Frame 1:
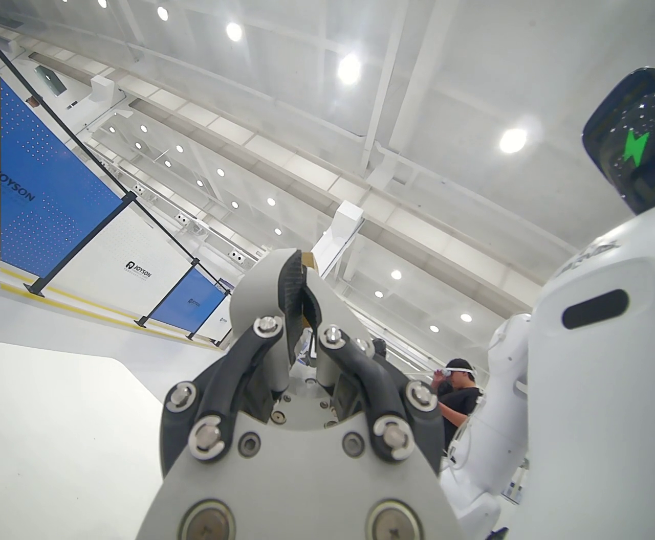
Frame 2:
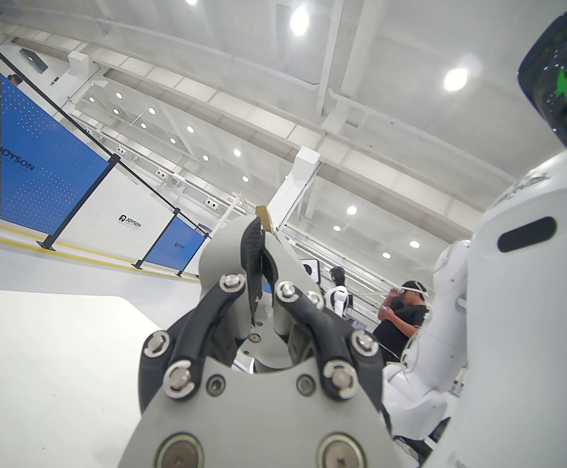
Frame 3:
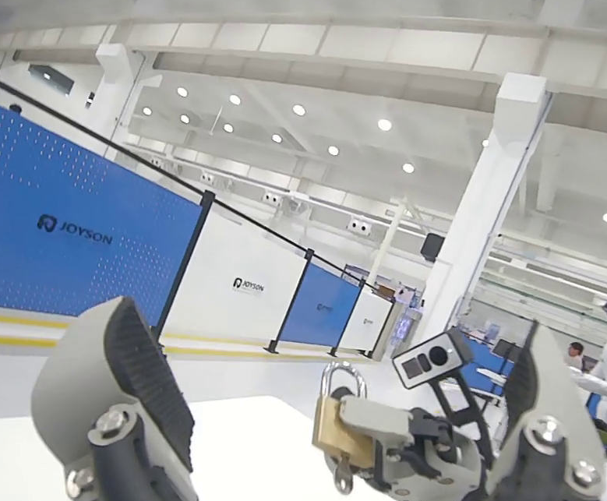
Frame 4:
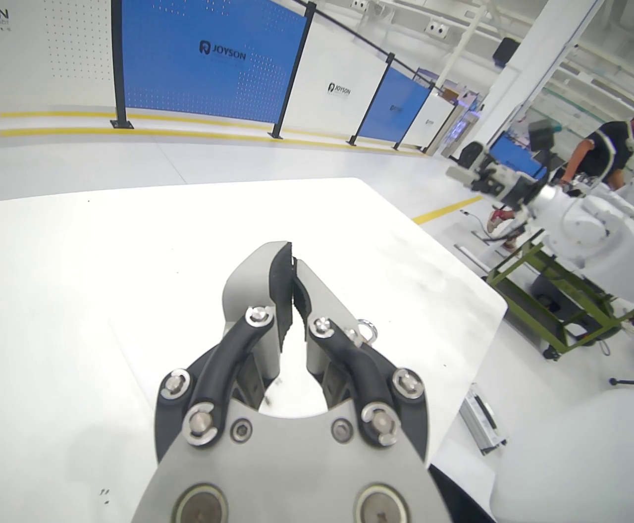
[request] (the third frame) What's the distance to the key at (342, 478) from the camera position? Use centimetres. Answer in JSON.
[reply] {"value_cm": 26}
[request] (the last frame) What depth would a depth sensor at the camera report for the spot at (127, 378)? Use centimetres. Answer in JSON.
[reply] {"value_cm": 24}
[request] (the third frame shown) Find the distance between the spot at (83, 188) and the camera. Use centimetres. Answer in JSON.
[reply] {"value_cm": 216}
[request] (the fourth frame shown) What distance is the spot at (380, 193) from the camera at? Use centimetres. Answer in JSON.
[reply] {"value_cm": 255}
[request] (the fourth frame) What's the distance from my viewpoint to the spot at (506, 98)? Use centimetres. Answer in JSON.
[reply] {"value_cm": 372}
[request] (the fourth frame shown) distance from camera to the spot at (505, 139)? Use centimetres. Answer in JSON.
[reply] {"value_cm": 422}
